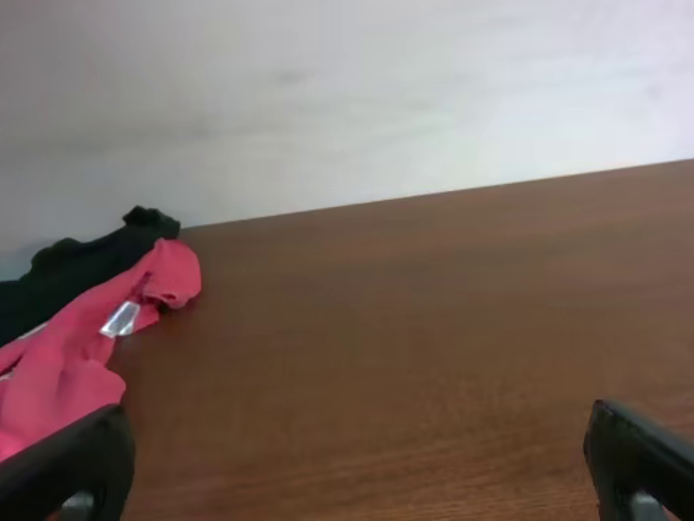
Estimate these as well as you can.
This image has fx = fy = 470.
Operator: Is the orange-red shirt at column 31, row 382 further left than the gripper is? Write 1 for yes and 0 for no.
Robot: 1
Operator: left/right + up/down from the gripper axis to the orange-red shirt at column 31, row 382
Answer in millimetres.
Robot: left 211 millimetres, down 128 millimetres
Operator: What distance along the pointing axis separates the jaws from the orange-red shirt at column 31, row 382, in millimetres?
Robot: around 161 millimetres
